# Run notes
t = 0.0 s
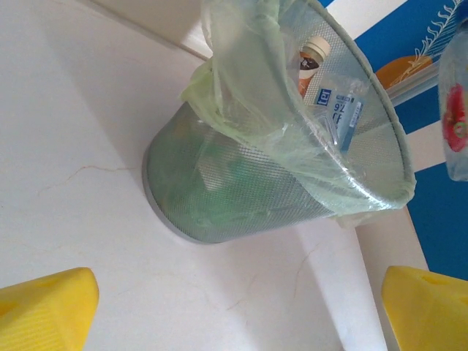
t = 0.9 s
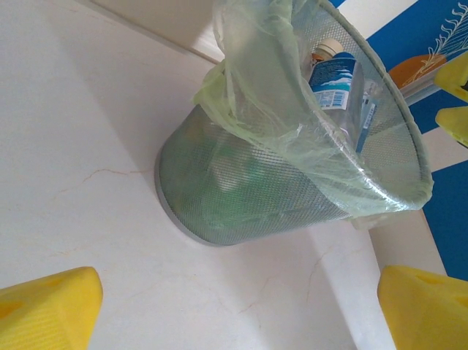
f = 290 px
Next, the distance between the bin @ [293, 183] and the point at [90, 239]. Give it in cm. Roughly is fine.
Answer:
25 cm
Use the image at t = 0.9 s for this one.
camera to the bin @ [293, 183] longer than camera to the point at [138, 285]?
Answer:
no
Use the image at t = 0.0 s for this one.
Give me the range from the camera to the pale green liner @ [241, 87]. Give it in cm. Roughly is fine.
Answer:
23 cm
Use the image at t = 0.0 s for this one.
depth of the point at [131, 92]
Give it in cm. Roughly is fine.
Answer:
47 cm
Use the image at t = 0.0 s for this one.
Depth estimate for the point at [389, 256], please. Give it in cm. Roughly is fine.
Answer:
77 cm
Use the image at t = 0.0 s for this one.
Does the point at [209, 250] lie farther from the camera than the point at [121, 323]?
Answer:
yes
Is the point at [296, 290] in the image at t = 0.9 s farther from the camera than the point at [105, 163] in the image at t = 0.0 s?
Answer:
yes
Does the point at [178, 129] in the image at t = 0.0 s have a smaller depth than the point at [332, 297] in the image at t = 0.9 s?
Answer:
yes
